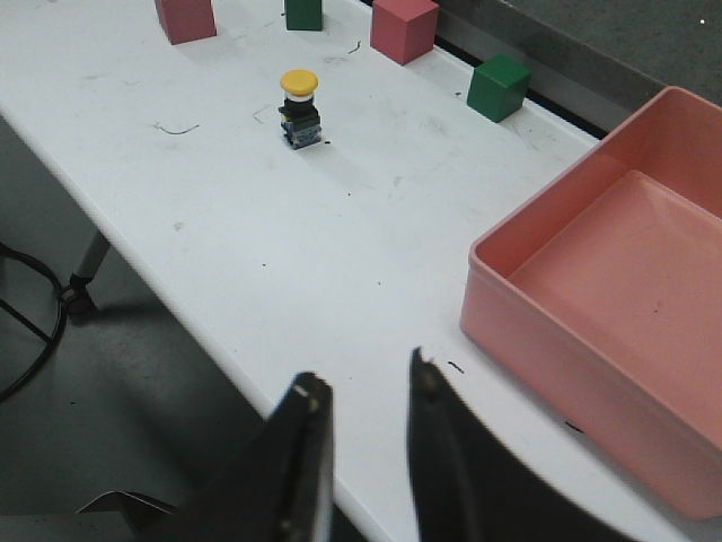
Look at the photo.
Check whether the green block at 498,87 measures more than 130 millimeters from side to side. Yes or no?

no

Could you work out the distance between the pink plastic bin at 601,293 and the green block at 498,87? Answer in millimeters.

257 millimeters

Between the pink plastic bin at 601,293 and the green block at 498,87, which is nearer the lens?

the pink plastic bin

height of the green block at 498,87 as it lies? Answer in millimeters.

51 millimeters

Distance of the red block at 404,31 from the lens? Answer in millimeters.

673 millimeters

